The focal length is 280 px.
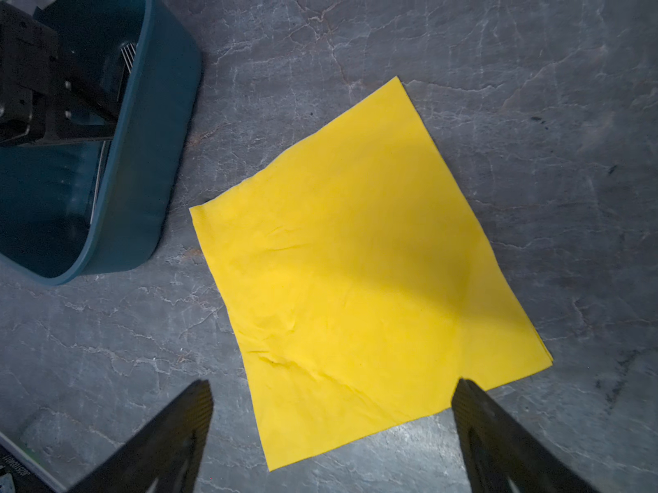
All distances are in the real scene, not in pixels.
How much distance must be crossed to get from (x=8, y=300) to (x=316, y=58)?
45.5 centimetres

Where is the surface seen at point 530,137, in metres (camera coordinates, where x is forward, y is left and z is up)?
(0.169, -0.125, 0.063)

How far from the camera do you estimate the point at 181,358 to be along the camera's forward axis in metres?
0.25

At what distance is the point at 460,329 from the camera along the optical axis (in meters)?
0.17

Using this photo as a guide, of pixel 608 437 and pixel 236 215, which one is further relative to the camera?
pixel 236 215

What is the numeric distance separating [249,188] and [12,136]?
0.16 m

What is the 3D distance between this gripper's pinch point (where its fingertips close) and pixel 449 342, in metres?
0.11

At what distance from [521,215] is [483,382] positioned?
9.8 cm

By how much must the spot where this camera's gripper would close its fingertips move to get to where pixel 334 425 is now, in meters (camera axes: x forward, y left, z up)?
(0.099, -0.004, -0.068)

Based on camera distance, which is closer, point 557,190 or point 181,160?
point 557,190

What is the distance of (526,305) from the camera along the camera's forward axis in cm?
16.5

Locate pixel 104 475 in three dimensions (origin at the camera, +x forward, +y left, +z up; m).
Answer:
(0.064, 0.050, -0.048)

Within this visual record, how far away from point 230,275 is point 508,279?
20.1cm

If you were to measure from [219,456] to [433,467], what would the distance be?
0.17 metres

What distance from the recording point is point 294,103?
0.23m

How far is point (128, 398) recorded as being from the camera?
0.27 metres

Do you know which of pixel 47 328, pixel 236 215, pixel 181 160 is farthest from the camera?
pixel 47 328

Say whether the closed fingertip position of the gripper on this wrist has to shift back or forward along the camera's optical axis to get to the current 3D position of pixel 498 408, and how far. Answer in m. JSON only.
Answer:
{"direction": "back", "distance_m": 0.018}

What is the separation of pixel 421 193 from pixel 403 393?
0.405 feet

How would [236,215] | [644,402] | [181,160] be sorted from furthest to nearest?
[181,160], [236,215], [644,402]

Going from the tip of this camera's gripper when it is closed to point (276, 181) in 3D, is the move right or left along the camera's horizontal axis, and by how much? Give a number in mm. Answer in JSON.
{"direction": "left", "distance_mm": 42}

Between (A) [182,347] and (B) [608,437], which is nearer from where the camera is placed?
(B) [608,437]

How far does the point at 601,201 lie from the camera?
15.5 cm

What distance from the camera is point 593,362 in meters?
0.15

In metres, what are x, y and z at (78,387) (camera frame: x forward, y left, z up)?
(0.294, 0.259, -0.136)

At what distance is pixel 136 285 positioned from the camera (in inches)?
10.81

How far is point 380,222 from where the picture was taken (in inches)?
7.62
